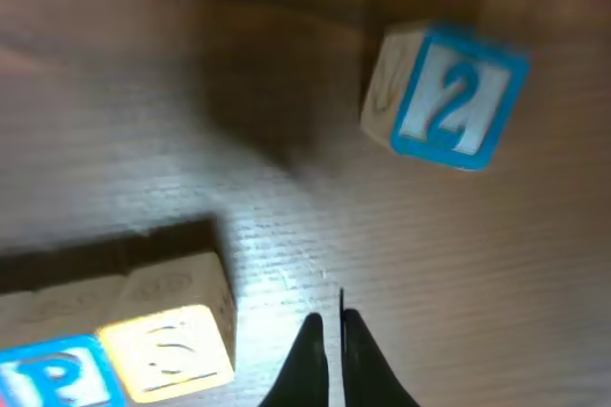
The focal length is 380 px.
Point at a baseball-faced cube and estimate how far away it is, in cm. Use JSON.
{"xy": [53, 378], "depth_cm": 10.3}
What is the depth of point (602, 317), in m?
0.18
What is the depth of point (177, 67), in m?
0.11
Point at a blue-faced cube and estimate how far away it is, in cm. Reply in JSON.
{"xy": [448, 79], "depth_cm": 9.2}
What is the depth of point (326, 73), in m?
0.12
